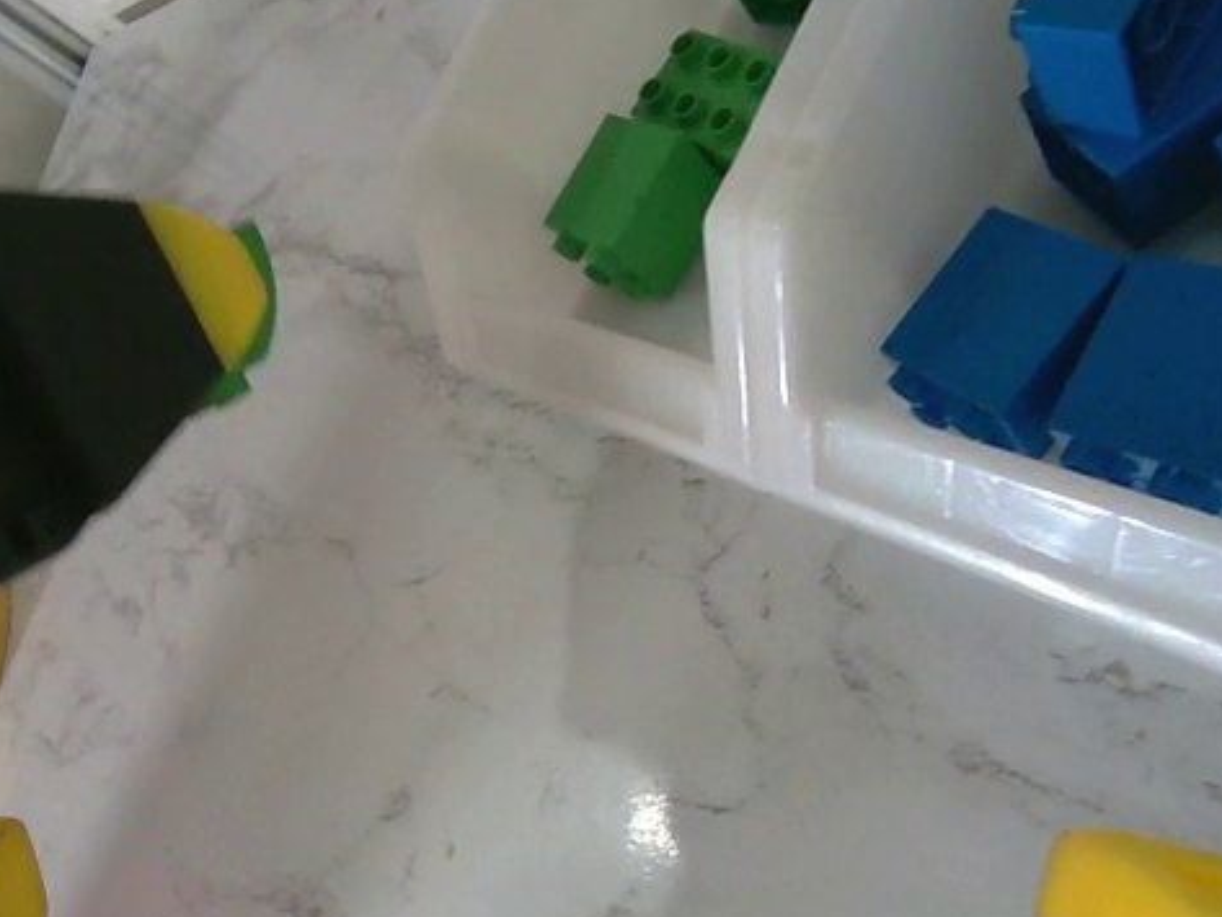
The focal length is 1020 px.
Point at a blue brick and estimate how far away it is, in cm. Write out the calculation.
Location: (985, 350)
Opposite edges: (920, 299), (1074, 360)
Size in pixels = √((1074 - 920)² + (360 - 299)²) = 166 px
True size ≈ 3.3 cm
Distance from the camera = focal length × true size / size in pixels = 1020 × 3.3 / 166 = 20.3 cm
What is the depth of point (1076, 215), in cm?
23.7
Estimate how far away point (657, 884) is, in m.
0.251
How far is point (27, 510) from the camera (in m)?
0.172
